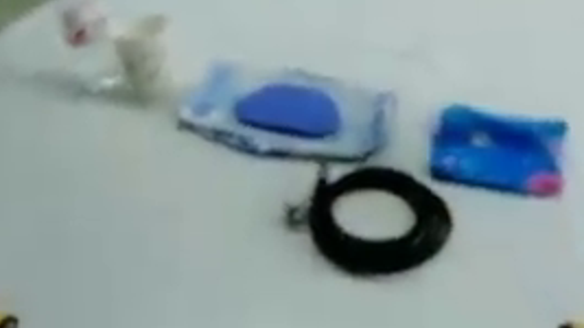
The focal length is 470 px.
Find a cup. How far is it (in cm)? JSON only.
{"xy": [141, 51], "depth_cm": 47.8}
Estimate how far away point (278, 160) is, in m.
0.42
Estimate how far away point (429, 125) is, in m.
0.45
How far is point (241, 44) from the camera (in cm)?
61.3
